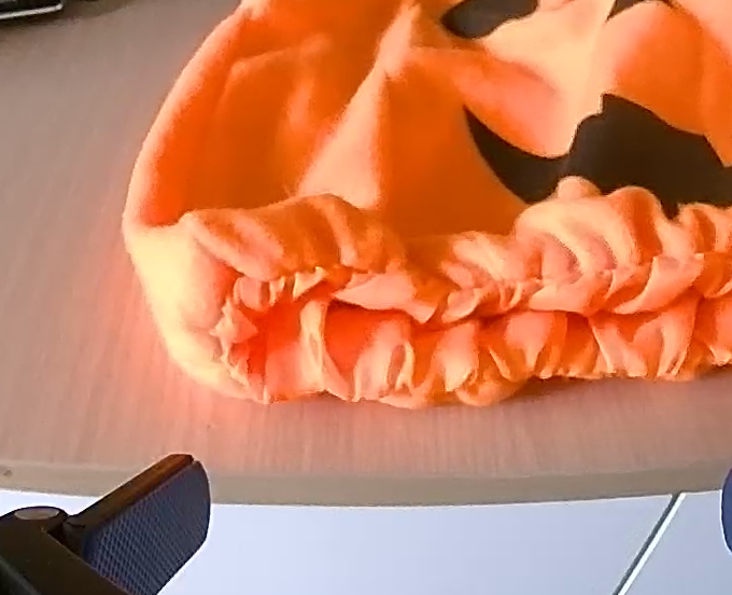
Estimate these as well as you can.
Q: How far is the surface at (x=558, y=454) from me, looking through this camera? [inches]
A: about 9.4 inches
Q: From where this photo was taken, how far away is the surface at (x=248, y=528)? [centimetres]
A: about 24.5 centimetres
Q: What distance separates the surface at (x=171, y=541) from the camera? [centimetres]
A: about 12.2 centimetres
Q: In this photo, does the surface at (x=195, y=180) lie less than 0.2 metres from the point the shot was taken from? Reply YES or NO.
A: NO
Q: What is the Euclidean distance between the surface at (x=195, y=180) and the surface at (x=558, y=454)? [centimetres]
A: about 15.7 centimetres
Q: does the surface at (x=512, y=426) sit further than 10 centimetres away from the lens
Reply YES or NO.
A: YES
